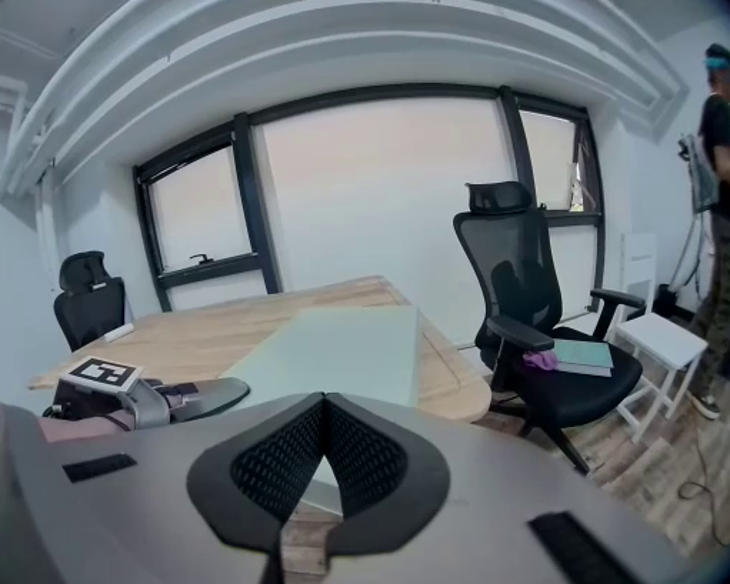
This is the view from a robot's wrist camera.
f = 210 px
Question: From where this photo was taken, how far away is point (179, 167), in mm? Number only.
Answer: 898

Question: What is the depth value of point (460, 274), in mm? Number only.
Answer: 1256

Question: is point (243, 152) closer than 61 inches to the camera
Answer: Yes.

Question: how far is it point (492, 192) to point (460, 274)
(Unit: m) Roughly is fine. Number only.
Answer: 0.52

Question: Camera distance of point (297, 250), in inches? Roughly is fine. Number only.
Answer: 45

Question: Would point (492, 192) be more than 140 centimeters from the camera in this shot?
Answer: No.

